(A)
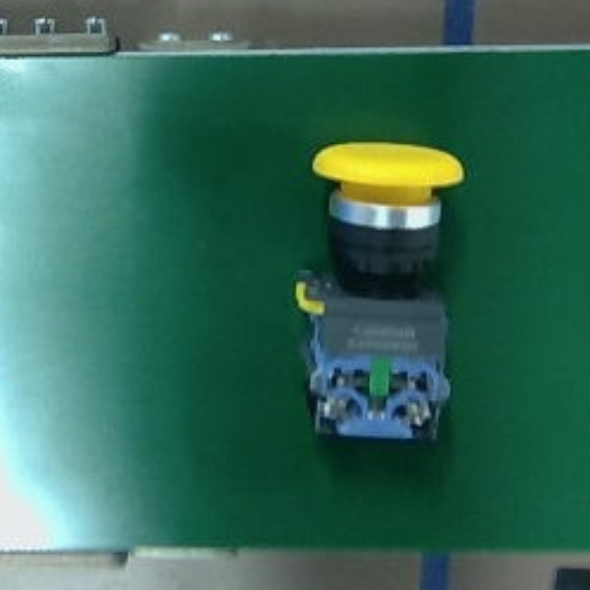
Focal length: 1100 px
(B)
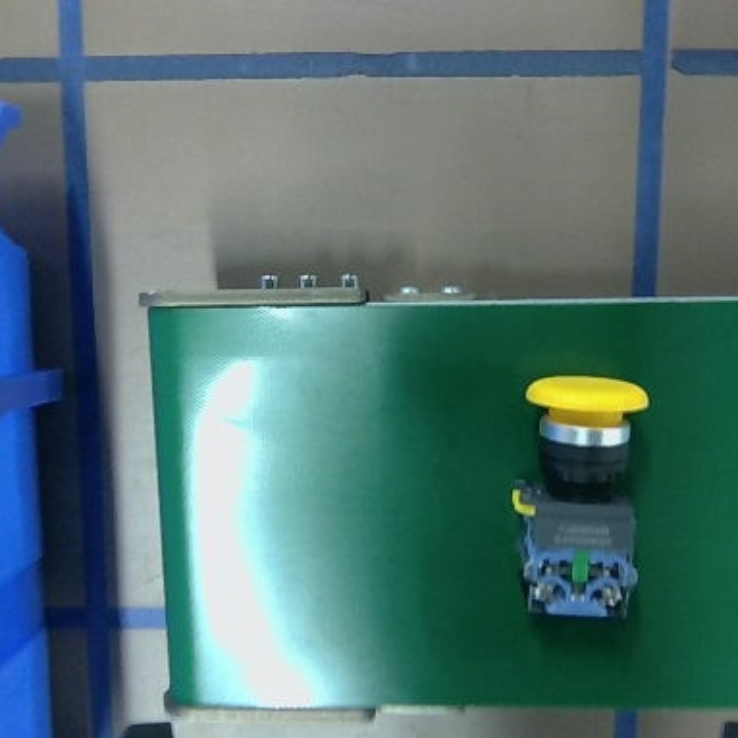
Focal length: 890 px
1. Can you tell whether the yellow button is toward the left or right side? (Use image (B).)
right
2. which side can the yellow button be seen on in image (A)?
right
